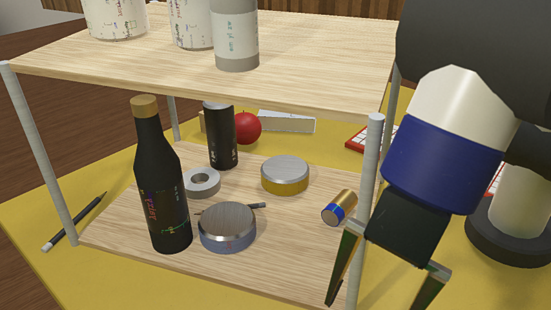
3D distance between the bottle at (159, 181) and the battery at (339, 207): 26.8 centimetres.
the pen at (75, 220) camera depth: 65.6 centimetres.
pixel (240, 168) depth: 76.7 centimetres.
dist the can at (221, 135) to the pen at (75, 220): 26.9 centimetres.
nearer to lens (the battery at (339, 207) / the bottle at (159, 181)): The bottle.
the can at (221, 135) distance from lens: 71.2 centimetres.
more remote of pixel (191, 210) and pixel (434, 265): Pixel (191, 210).
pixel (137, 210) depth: 67.1 centimetres.
